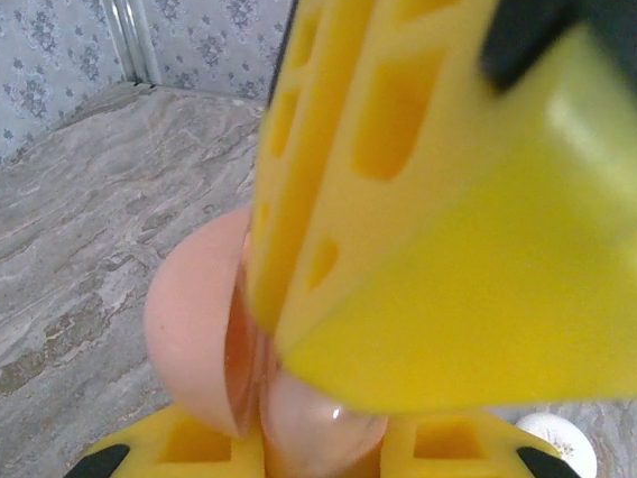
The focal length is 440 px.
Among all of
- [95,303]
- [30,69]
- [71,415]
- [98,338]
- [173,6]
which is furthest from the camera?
[173,6]

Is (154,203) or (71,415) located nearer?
(71,415)

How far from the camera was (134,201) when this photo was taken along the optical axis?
1.520 feet

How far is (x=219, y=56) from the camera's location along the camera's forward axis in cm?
66.3

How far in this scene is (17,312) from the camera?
360mm

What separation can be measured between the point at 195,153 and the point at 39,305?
0.245m

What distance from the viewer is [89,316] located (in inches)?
14.14

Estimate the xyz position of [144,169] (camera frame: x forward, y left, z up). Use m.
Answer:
(0.502, 0.202, 0.080)

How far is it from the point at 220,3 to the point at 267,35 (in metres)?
0.078

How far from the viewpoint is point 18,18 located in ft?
1.638

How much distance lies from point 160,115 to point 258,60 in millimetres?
169

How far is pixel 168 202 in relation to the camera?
1.519 ft

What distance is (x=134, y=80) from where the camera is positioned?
698 mm

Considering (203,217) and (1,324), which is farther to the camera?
(203,217)

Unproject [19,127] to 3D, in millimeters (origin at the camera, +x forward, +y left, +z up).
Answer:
(526, 368, 137)

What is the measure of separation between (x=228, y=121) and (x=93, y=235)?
239 mm

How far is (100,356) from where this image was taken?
33.5 cm

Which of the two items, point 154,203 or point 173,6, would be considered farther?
point 173,6

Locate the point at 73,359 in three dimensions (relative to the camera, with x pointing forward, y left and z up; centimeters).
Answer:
(33.2, 18.9, -9.3)

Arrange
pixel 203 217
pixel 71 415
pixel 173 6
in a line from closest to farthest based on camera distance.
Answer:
pixel 71 415
pixel 203 217
pixel 173 6

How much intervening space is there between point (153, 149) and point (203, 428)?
51.8 centimetres

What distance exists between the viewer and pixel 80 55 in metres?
0.595

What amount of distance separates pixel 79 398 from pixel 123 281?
0.109 metres
